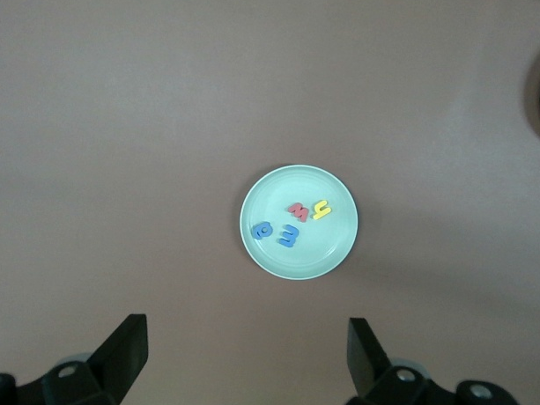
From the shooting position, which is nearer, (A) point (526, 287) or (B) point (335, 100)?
(B) point (335, 100)

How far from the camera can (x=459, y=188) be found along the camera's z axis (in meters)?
0.591

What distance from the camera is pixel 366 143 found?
1.910 feet

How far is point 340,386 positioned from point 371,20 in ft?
2.167

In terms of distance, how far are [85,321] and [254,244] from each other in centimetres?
36.2

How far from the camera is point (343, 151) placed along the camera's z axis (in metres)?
0.585

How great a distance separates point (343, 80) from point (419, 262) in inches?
13.67

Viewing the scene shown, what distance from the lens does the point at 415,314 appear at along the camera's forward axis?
0.628m

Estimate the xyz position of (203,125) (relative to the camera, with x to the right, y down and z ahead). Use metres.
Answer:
(-0.114, -0.131, 0.582)

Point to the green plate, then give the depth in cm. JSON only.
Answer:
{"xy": [298, 183], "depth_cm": 58.8}

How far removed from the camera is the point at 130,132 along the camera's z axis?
1.922 ft

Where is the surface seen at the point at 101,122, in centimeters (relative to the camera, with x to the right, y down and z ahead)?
(-28.9, -13.7, 58.4)

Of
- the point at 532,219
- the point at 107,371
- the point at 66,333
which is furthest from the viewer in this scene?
the point at 66,333

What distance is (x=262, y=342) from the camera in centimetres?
64.2

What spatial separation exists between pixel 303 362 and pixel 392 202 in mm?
343

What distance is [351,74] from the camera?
22.26 inches

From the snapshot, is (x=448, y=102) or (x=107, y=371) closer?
(x=107, y=371)

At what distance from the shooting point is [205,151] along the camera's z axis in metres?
0.589
